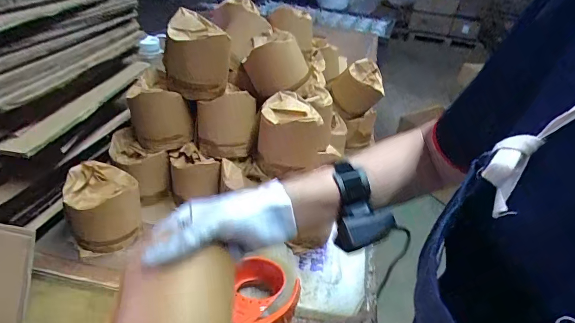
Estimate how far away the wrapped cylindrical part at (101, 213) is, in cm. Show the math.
Edges: (102, 162), (102, 254)
Physical span ≈ 14.8 cm
Apparent span = 254 - 162 = 92 px
Focal length ≈ 370 px
Depth = focal length × physical span / apparent span = 370 × 14.8 / 92 = 59.5 cm
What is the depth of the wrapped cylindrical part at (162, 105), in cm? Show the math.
Edges: (147, 68), (170, 150)
Physical span ≈ 15.4 cm
Apparent span = √((170 - 147)² + (150 - 68)²) = 85 px
Depth = focal length × physical span / apparent span = 370 × 15.4 / 85 = 67.0 cm
